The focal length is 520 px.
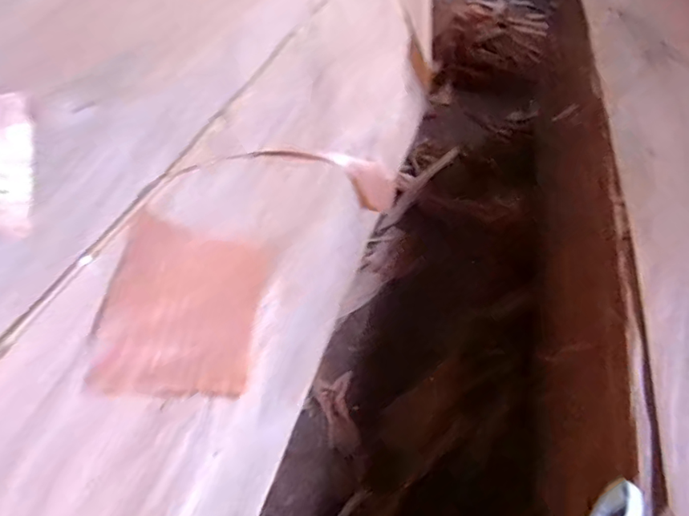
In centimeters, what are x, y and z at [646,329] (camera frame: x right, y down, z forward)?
(45.2, 10.7, 74.7)

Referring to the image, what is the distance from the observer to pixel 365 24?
139.1 cm

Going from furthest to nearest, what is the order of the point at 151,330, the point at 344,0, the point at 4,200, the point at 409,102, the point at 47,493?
the point at 344,0 → the point at 409,102 → the point at 151,330 → the point at 47,493 → the point at 4,200

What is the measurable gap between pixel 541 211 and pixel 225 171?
1070mm

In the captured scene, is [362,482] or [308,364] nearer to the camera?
[308,364]

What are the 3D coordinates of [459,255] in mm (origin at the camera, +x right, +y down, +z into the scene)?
(395, -7, 1766)

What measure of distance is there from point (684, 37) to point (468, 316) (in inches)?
44.69

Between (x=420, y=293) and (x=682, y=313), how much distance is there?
1.023m

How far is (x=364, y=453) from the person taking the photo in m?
1.424

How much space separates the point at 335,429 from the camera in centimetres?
144.3

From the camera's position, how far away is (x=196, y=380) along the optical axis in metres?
0.699

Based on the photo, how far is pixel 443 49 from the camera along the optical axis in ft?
8.906

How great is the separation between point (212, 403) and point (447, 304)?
1100mm

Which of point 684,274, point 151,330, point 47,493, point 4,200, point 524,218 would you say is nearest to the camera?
point 4,200

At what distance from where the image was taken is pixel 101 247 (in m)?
0.826

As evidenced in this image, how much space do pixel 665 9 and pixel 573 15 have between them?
0.296 meters

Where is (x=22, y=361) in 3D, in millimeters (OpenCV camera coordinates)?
(-418, 135, 720)

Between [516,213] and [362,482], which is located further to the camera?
[516,213]

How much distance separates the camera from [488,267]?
167.5 cm

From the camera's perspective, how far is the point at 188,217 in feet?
2.822

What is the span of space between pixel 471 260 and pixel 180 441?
125.8cm

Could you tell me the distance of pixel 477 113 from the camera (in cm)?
235.3
